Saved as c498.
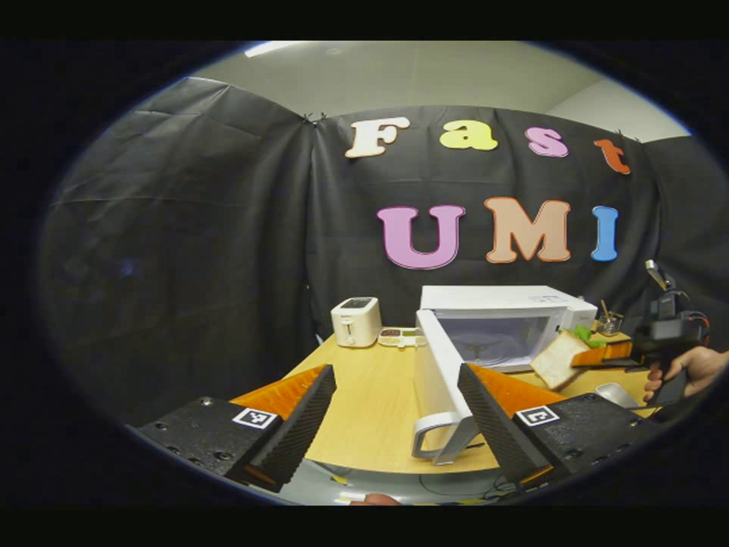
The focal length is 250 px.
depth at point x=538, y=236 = 0.712 m
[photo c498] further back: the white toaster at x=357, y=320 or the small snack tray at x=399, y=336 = the small snack tray
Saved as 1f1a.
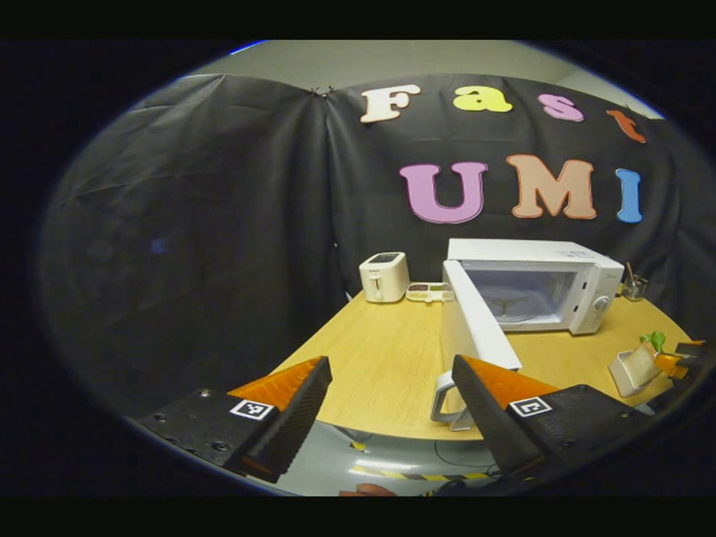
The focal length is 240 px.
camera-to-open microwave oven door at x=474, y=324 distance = 0.232 m
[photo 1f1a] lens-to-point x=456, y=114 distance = 0.632 m
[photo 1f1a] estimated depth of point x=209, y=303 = 0.575 m
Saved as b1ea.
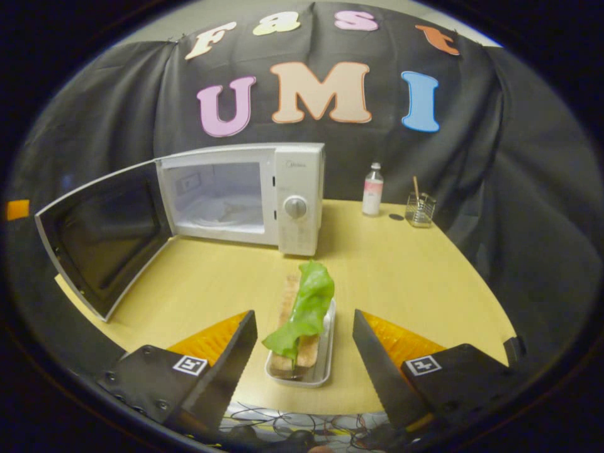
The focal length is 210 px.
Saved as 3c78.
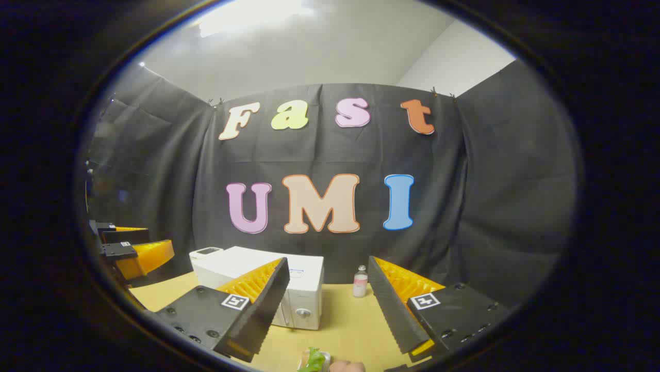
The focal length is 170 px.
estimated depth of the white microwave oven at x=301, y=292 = 0.338 m
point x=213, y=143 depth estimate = 0.813 m
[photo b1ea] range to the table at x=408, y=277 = 0.366 m
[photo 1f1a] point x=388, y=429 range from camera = 0.308 m
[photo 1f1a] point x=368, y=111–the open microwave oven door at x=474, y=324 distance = 0.920 m
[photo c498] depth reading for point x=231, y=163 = 0.622 m
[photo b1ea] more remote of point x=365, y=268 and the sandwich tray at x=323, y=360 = point x=365, y=268
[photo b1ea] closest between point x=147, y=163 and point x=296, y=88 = point x=147, y=163
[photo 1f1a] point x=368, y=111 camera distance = 0.737 m
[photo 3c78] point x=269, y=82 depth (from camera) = 0.959 m
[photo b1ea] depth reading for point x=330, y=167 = 0.698 m
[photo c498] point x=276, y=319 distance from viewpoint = 0.824 m
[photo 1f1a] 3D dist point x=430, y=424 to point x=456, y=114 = 1.009 m
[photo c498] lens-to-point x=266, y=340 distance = 0.773 m
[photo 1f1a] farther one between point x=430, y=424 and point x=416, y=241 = point x=416, y=241
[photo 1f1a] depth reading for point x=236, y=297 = 0.647 m
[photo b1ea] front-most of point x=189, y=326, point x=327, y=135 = point x=189, y=326
